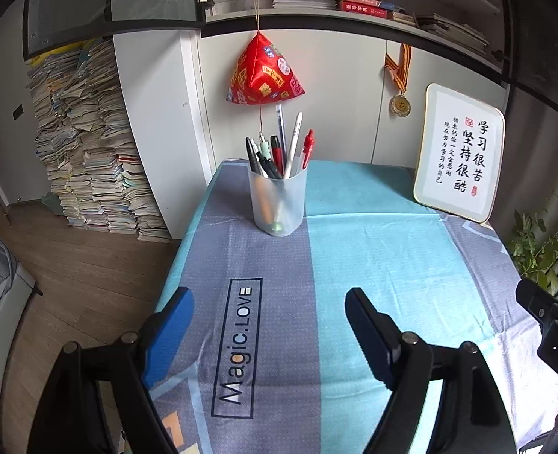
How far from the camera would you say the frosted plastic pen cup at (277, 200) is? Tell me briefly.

28.9 cm from the camera.

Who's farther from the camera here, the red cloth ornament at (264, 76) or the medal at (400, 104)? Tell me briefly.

The medal is more distant.

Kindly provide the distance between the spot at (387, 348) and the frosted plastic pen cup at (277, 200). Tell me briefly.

Roughly 23.7 cm in a straight line.

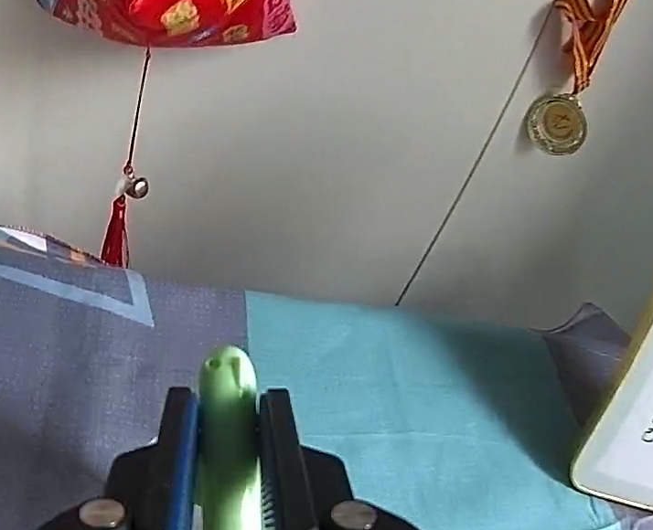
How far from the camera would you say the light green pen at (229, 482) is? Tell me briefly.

11.4 cm from the camera.

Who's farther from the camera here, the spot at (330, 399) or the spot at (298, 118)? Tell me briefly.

The spot at (298, 118) is more distant.

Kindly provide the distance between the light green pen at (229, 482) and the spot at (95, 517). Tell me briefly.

Roughly 4.4 cm in a straight line.

